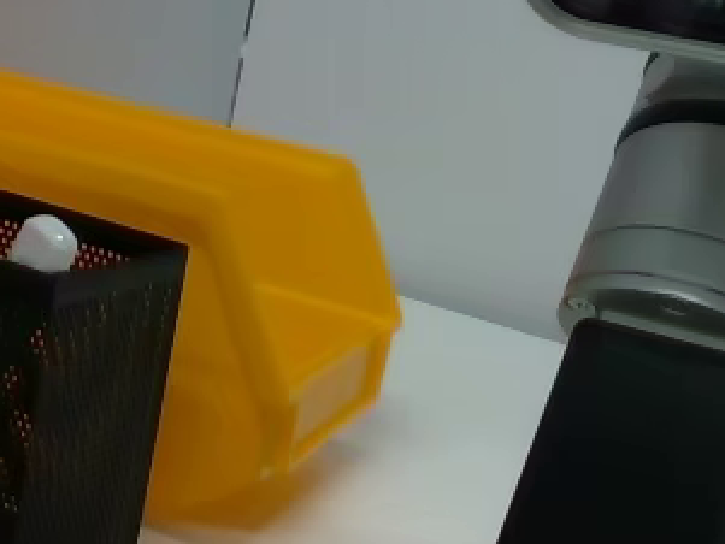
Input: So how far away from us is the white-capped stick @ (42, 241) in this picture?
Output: around 37.5 centimetres
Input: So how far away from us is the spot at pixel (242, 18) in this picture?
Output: around 94.4 centimetres
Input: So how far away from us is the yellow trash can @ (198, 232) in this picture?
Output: around 47.7 centimetres
